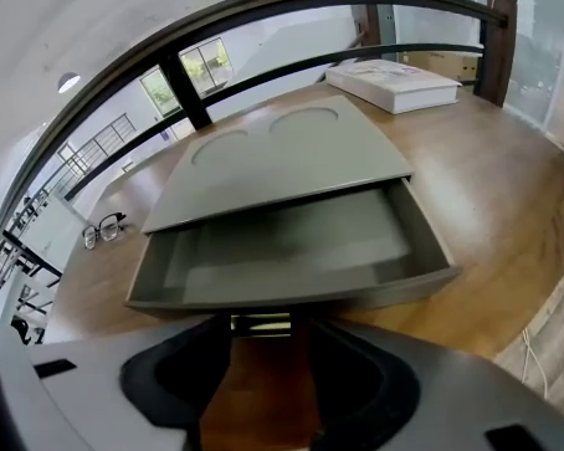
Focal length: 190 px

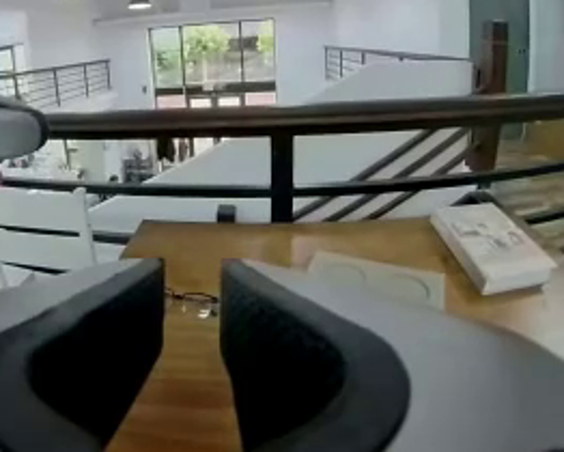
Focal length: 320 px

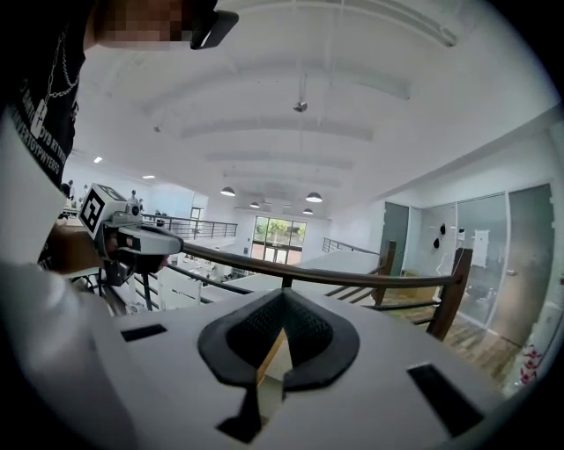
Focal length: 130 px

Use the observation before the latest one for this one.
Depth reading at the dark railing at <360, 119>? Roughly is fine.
The depth is 0.82m.
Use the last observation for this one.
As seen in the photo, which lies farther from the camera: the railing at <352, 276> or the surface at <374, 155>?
I'd go with the surface at <374, 155>.
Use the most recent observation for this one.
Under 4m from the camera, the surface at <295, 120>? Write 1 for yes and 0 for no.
1
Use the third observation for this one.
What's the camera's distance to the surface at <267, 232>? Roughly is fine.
7.13m.
